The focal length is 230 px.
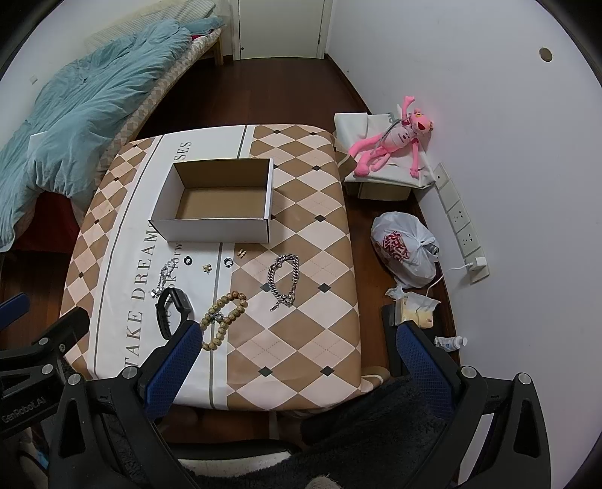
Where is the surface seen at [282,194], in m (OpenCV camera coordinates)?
(-0.030, -0.110, 0.405)

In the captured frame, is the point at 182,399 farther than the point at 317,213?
No

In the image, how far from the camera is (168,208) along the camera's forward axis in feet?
1.124

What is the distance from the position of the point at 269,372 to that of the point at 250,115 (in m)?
1.410

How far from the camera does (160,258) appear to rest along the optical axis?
13.31 inches

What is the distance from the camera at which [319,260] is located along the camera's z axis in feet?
1.171

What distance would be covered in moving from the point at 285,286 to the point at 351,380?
0.168 meters

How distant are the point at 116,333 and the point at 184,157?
1.260 ft

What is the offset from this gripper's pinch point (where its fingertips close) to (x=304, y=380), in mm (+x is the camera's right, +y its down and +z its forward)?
(6, 132, 154)

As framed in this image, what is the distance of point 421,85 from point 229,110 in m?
1.145

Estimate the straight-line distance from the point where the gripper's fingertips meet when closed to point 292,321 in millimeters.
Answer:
195

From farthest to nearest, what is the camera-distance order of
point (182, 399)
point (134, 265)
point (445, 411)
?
point (134, 265) > point (182, 399) > point (445, 411)

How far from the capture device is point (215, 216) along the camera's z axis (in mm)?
375

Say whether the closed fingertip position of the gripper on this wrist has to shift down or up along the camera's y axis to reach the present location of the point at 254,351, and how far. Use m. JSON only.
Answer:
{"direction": "down", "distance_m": 0.094}

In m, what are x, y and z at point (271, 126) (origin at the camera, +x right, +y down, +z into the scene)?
(-0.067, -0.311, 0.491)

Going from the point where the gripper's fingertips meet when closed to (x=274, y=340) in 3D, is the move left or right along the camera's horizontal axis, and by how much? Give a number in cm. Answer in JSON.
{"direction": "left", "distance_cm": 3.5}

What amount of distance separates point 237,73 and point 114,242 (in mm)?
1980

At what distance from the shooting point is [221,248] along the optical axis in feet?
1.161

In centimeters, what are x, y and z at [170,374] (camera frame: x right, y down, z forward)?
(-5.2, 4.8, 7.4)

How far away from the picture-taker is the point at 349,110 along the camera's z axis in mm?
1331

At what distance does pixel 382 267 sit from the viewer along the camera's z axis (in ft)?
2.764

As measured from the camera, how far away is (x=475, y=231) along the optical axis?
579 millimetres

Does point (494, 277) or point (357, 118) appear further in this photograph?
point (357, 118)

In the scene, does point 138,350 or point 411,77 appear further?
point 411,77

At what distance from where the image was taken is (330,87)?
57.99 inches

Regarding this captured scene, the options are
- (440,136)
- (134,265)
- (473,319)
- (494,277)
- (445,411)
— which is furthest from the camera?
(440,136)

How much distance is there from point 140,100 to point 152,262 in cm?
68.7
